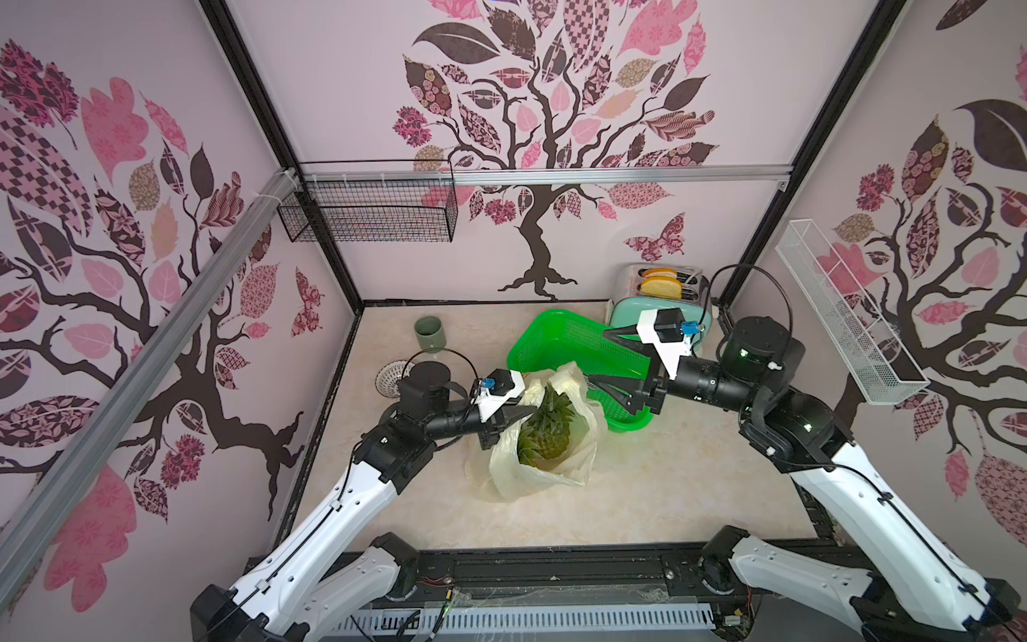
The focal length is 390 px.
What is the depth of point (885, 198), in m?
0.725
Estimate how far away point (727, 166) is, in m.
0.953
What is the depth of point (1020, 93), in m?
0.532
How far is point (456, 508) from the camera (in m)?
0.846
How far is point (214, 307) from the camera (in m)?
0.709
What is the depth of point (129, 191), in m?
0.556
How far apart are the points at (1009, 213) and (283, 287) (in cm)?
126.3
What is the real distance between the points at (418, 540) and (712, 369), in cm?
66.9
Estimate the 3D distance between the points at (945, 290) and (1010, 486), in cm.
29.6
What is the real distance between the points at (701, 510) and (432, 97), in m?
1.051
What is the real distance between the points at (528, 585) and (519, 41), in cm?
105.2
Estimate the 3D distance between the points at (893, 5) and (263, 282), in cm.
132.1
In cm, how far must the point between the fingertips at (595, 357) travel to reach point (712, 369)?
15.0
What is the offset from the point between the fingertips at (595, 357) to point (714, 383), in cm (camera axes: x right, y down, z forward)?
13.3, 2.9, -7.4
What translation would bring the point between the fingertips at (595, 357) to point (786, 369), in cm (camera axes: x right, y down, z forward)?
17.0, 0.6, -14.8
